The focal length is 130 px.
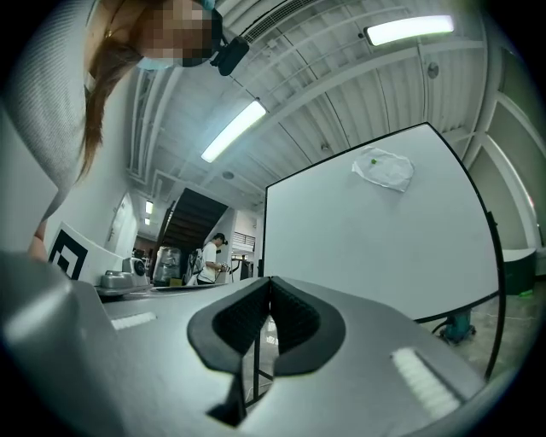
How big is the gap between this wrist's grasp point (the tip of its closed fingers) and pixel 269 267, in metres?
0.632

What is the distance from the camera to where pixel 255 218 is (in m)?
3.392

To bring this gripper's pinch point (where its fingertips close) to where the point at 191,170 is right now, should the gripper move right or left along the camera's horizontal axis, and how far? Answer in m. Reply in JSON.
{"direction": "left", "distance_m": 1.514}

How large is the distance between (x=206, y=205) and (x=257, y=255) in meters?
1.818

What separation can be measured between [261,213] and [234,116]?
2.476 meters

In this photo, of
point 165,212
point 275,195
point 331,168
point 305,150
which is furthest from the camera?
point 165,212

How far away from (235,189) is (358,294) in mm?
2932

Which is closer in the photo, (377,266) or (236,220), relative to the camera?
(377,266)

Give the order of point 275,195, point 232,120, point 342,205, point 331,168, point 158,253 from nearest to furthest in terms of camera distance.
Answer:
point 342,205 → point 331,168 → point 275,195 → point 232,120 → point 158,253

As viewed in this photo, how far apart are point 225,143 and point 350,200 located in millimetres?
1474

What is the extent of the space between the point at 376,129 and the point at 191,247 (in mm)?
4886

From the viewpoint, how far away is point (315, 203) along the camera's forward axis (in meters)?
0.639

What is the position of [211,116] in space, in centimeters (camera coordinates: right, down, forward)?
(-76.7, -122.6, 128.3)

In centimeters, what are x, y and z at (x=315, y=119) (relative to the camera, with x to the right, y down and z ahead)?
(52.6, -117.5, 133.9)

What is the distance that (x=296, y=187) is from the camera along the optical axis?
29.84 inches

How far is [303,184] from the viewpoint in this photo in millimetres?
730

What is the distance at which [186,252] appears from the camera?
2.996 meters

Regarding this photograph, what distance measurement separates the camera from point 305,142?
166.7cm

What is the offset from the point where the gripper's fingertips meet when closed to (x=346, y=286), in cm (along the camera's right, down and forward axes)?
(29.3, 22.4, 31.4)

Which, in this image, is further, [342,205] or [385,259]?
[342,205]

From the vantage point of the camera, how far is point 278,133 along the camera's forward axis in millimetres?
1564

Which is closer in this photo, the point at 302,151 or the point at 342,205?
the point at 342,205

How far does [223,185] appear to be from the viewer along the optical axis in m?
2.709

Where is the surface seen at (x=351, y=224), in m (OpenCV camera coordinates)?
(0.329, 0.039, 0.492)

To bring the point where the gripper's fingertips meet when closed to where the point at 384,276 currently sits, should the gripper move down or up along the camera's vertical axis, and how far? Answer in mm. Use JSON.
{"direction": "down", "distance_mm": 165}

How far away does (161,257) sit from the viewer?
2.358m

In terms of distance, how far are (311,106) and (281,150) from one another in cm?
76.3
